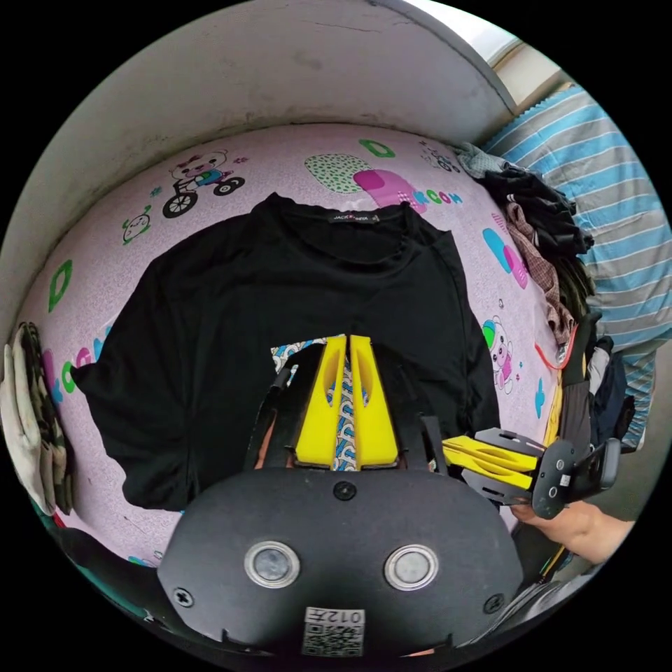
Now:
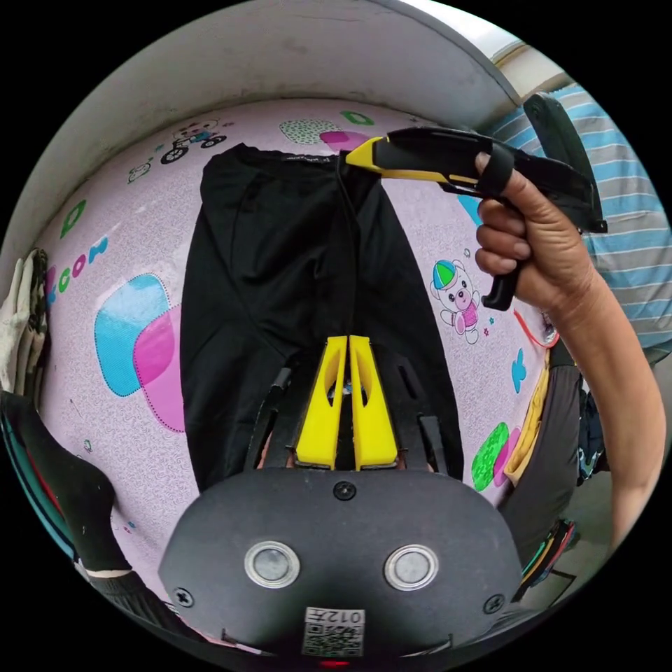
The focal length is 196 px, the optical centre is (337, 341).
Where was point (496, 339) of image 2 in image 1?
[524, 380]
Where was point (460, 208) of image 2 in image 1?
[488, 251]
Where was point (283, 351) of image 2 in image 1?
hidden
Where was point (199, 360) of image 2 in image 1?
hidden
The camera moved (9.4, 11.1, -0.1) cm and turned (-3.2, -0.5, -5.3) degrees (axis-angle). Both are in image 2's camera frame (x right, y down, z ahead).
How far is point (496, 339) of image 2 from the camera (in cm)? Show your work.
Same point in image 1: (524, 380)
Lens distortion: too large to triangulate
Estimated depth ~ 31.4 cm
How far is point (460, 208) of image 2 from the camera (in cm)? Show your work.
Same point in image 1: (488, 251)
Lens distortion: too large to triangulate
Estimated depth ~ 34.0 cm
